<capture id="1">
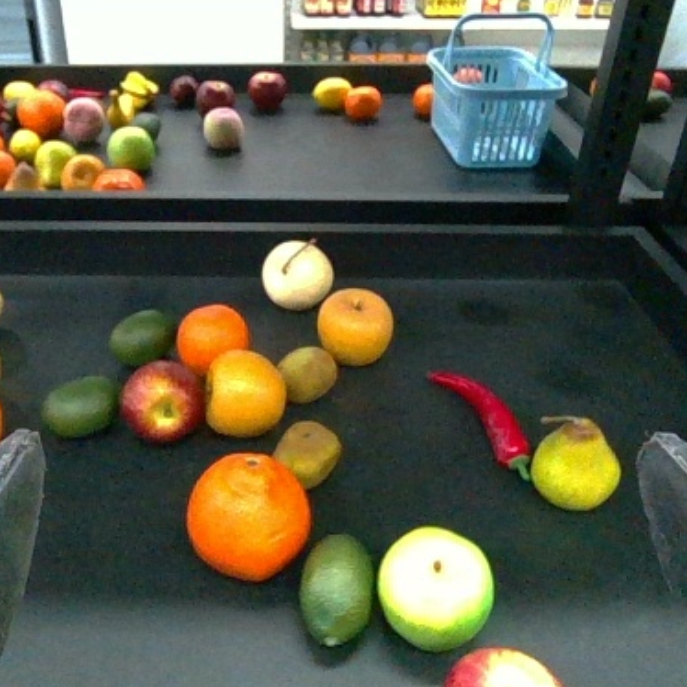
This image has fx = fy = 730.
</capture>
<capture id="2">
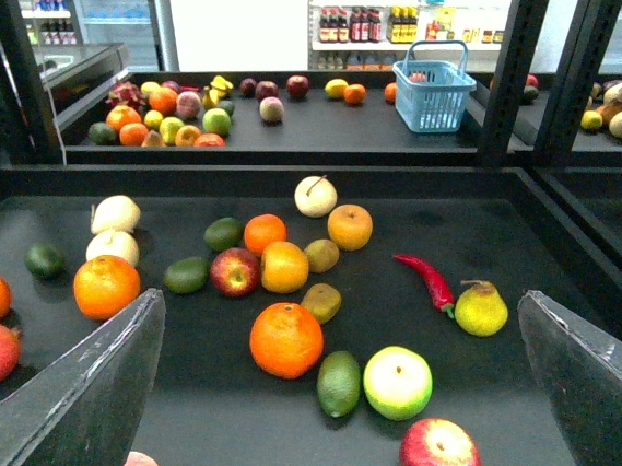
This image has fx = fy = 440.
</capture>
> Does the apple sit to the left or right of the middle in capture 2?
right
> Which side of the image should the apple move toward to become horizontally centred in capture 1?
right
